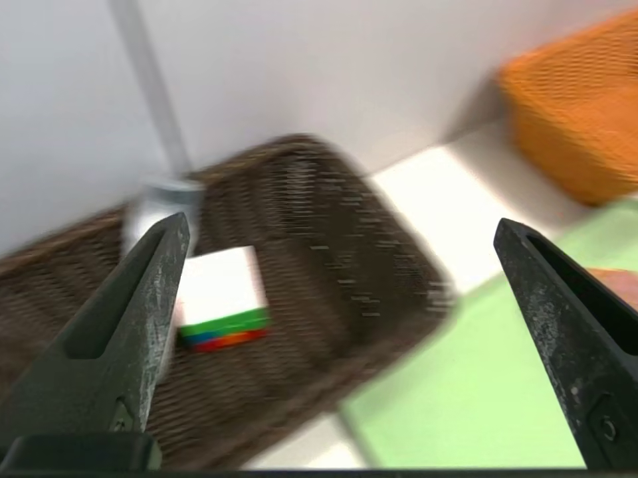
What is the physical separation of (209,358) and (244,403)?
4.9 cm

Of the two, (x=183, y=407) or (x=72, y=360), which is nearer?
(x=72, y=360)

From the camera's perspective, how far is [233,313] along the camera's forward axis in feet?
1.05

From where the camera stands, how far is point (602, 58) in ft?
1.67

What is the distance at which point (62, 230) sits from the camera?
30.4cm

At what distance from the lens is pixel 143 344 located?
87 mm

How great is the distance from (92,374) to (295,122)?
0.31 m

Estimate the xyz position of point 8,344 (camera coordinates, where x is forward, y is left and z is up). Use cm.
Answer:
(29.3, 21.8, -7.5)

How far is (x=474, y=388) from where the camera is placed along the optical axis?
343mm

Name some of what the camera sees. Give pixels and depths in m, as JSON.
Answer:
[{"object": "cube", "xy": [218, 292], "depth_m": 0.329}]

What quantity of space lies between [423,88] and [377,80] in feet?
0.21

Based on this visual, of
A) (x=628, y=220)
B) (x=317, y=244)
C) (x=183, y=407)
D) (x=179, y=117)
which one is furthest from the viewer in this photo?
(x=628, y=220)

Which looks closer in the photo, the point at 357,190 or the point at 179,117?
the point at 179,117

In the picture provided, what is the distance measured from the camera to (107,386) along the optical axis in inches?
2.77

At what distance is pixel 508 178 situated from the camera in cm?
47.2

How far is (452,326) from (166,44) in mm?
307

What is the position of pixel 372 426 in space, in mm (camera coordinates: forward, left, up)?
(328, -41, -144)

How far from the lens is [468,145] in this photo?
0.50 metres
